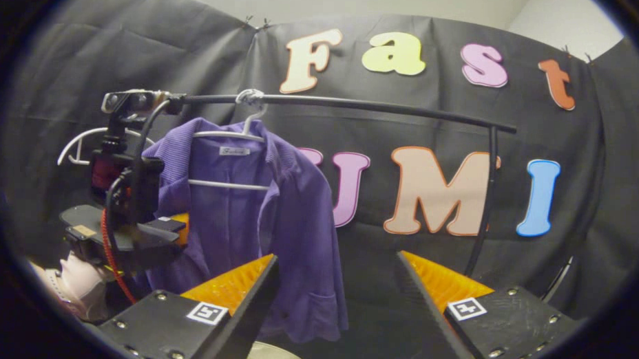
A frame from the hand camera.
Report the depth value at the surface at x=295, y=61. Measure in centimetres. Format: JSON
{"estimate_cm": 82.1}

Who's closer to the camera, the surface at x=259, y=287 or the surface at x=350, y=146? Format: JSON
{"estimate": "surface at x=259, y=287"}

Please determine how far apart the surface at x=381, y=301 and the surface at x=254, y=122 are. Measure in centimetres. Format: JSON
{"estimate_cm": 73.1}

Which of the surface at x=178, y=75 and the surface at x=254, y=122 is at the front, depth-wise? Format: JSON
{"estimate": "surface at x=254, y=122"}

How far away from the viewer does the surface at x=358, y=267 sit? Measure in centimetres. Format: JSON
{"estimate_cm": 67.1}

